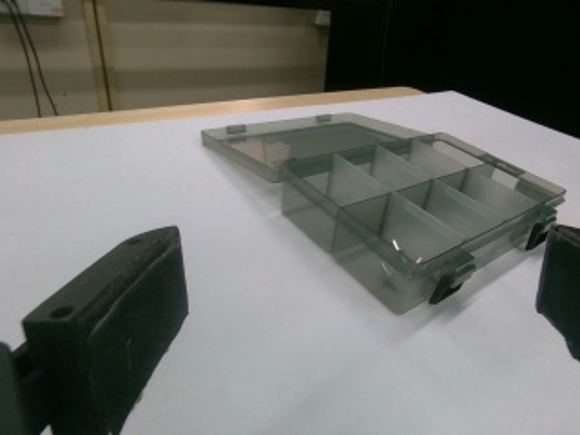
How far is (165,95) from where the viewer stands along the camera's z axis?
1518 mm

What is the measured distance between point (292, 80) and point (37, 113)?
101.4 centimetres

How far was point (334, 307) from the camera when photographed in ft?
0.747

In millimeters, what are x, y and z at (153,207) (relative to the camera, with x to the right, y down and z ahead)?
(-98, -7, 292)

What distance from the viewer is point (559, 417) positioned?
0.589ft

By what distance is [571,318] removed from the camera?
0.078 meters

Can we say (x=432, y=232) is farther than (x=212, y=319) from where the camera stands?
Yes

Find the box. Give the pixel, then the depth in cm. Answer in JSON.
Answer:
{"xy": [410, 194], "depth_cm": 28.1}

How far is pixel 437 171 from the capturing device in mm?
340

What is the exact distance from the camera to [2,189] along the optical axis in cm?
29.0

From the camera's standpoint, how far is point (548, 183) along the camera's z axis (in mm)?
311

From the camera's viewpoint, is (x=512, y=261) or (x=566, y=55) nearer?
(x=512, y=261)

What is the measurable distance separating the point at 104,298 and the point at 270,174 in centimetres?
24.7

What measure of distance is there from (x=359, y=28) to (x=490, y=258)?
1.297m

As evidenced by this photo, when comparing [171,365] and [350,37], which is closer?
[171,365]

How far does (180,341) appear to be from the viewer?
0.653ft

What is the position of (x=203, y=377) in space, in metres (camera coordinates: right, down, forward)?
(-0.039, 0.073, 0.183)

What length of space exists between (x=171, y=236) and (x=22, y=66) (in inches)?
55.95
